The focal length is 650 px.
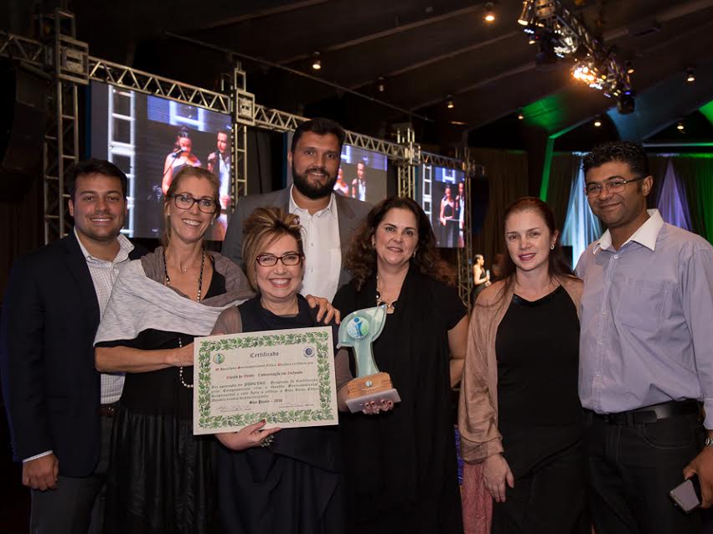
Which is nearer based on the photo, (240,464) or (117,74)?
(240,464)

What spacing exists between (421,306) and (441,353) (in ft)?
0.64

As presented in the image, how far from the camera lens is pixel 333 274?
310cm

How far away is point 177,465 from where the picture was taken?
2.17 metres

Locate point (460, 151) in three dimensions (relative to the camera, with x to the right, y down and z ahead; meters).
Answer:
(2.22, -2.47, 13.93)

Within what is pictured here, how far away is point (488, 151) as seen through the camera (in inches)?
628

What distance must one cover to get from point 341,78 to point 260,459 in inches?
382

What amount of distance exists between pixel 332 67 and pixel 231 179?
362cm

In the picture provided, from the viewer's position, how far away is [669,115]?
52.4 ft

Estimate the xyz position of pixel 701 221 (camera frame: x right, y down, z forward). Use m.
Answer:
(9.33, -1.23, 17.62)

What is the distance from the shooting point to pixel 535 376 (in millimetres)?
2385

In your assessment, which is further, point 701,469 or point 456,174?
point 456,174

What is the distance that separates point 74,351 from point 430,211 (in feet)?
33.8

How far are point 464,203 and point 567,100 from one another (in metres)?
3.50

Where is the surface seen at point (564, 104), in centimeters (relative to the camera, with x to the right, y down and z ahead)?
(460, -360, 1444)

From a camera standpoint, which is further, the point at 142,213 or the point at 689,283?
the point at 142,213

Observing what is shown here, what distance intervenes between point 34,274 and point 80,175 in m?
0.40

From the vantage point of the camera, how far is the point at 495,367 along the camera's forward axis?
244 centimetres

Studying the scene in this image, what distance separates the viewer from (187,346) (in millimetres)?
2095

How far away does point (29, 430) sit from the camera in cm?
227

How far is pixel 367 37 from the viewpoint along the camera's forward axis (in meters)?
9.45

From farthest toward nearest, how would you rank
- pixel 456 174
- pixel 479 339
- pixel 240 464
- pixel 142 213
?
pixel 456 174
pixel 142 213
pixel 479 339
pixel 240 464

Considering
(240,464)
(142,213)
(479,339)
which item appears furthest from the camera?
(142,213)
